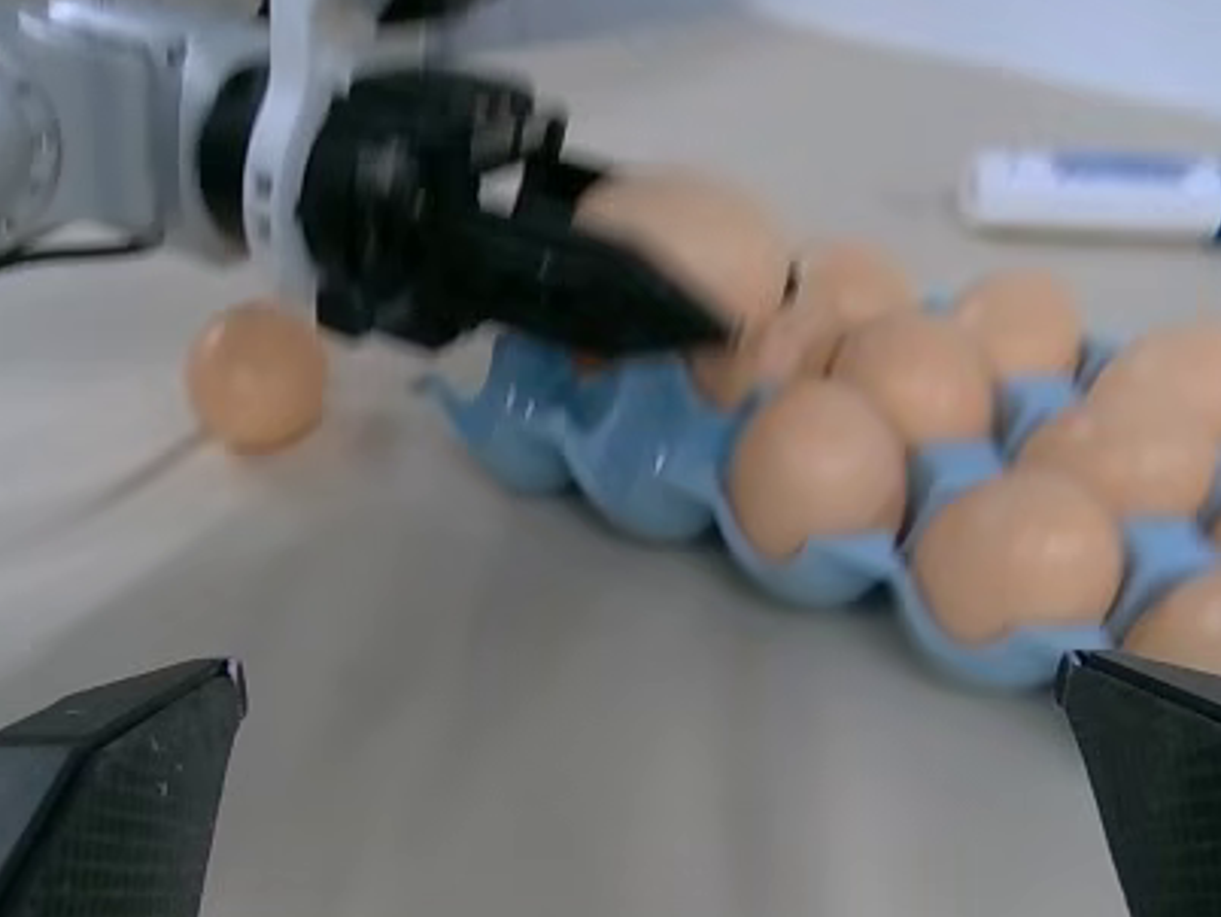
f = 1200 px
<question>I'd like to know the width of the egg at 1022,554. [centimeters] Answer in JSON.</question>
<answer>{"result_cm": 4.1}</answer>
